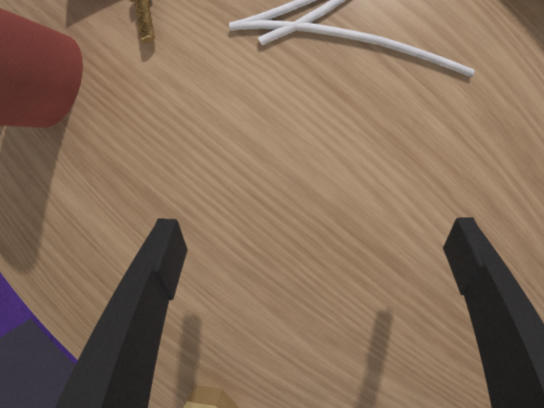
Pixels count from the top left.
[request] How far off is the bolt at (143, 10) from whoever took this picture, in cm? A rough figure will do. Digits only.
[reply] 17
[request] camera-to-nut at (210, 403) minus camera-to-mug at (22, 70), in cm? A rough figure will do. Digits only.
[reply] 6
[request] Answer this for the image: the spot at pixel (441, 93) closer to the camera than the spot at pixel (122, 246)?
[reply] yes
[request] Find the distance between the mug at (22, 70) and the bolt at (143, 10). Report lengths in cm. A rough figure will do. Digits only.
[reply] 9
